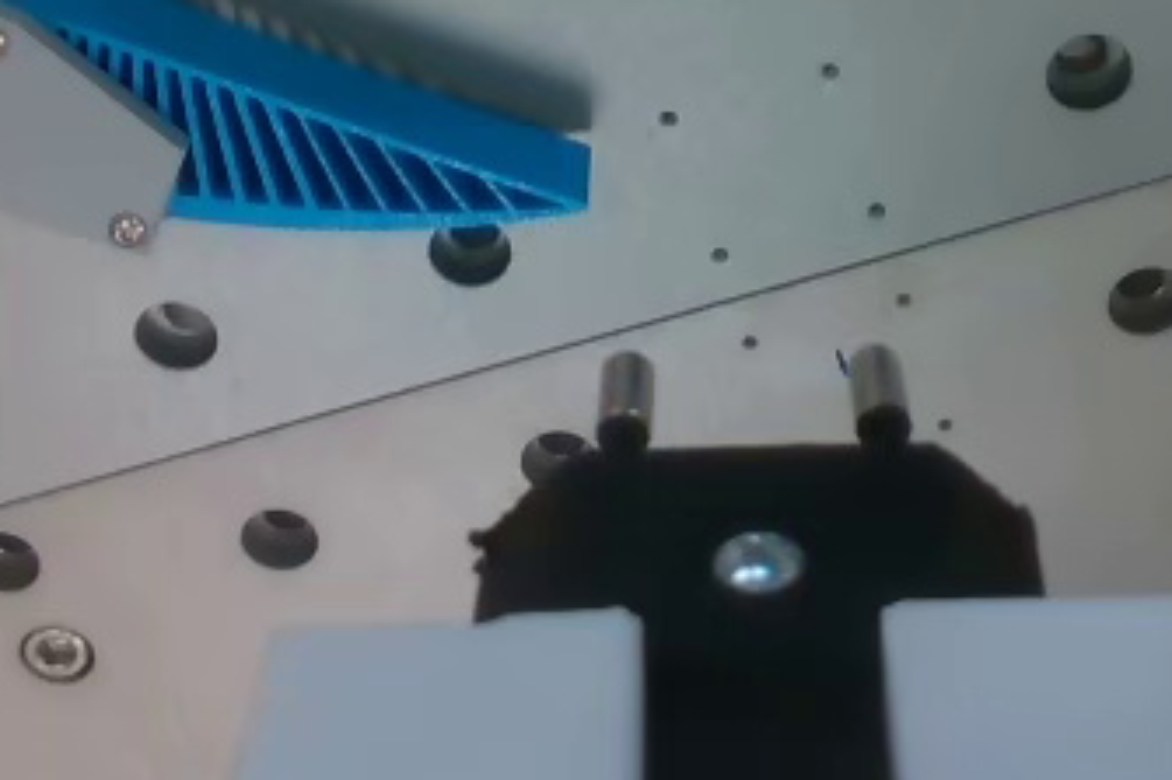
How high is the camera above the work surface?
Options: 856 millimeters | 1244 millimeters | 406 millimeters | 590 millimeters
406 millimeters
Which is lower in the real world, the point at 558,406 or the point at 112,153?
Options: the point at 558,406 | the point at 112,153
the point at 558,406
